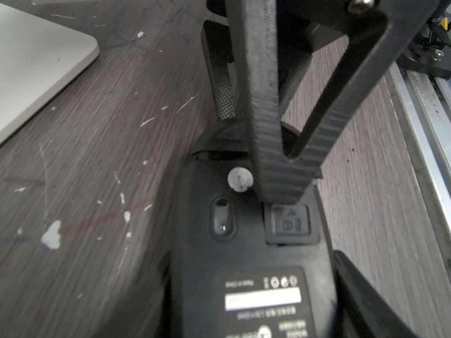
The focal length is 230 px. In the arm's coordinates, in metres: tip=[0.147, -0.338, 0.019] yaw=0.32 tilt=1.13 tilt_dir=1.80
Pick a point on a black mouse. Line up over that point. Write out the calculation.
Black mouse: at (248, 258)
Where the gripper would land: (249, 265)
Error right in the picture ~ -0.005 m
Error up in the picture ~ -0.003 m
Picture right, in the arm's axes = (cos(yaw), sin(yaw)) = (cos(0.32), sin(0.32)) = (0.949, 0.315)
Picture up, in the arm's axes = (-sin(yaw), cos(yaw)) = (-0.315, 0.949)
Move = error right * picture right + error up * picture up = -0.005 * (0.949, 0.315) + (-0.003) * (-0.315, 0.949) = (-0.004, -0.004) m
Target = tip + move = (0.147, -0.338) + (-0.004, -0.004) = (0.143, -0.342) m
Distance to move = sqrt((-0.004)**2 + (-0.004)**2) = 0.006 m
Lined up before moving (within 0.02 m)? 0.006 < 0.02, so yes
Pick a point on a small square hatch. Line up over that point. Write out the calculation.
Small square hatch: at (291, 223)
Where the gripper would land: (249, 265)
Error right in the picture ~ 0.010 m
Error up in the picture ~ 0.007 m
Picture right, in the arm's axes = (cos(yaw), sin(yaw)) = (cos(0.32), sin(0.32)) = (0.949, 0.315)
Picture up, in the arm's axes = (-sin(yaw), cos(yaw)) = (-0.315, 0.949)
Move = error right * picture right + error up * picture up = 0.010 * (0.949, 0.315) + 0.007 * (-0.315, 0.949) = (0.007, 0.010) m
Target = tip + move = (0.147, -0.338) + (0.007, 0.010) = (0.154, -0.328) m
Distance to move = sqrt(0.007**2 + 0.010**2) = 0.012 m
Lined up before moving (within 0.02 m)? 0.012 < 0.02, so yes
